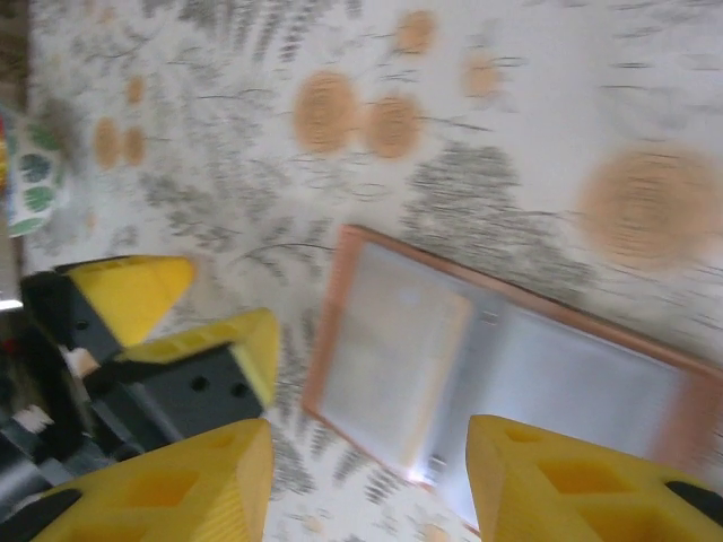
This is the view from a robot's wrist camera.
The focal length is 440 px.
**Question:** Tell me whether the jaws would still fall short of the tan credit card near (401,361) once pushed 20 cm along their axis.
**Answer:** No.

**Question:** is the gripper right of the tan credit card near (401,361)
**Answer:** No.

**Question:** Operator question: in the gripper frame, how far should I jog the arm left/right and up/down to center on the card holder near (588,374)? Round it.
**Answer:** Move 8 cm right and 3 cm down.

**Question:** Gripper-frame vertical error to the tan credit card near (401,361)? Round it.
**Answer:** Shift 5 cm down.

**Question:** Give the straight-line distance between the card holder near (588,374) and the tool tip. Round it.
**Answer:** 11 cm, roughly.

